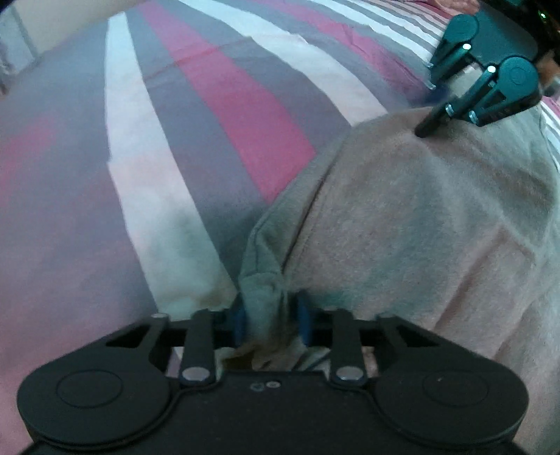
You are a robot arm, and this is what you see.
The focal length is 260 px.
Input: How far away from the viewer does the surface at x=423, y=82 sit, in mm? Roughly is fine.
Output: 221 millimetres.
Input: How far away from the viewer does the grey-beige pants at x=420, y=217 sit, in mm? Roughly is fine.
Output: 151 millimetres.
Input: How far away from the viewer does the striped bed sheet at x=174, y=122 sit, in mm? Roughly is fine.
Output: 191 millimetres.
